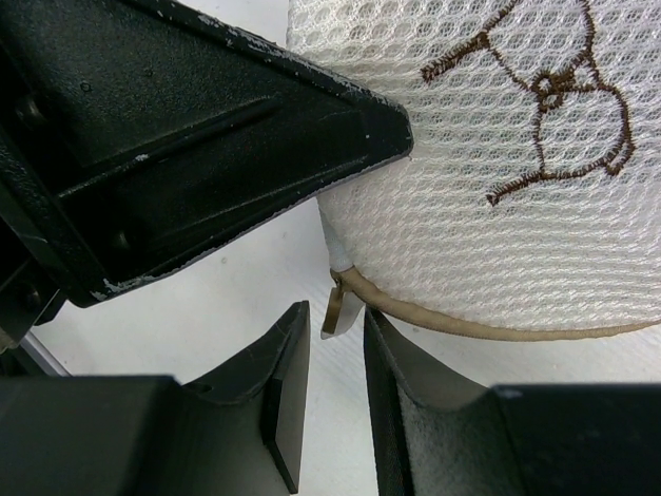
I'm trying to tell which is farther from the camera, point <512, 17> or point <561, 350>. point <561, 350>
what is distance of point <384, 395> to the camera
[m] 0.088 m
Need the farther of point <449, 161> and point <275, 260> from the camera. point <275, 260>
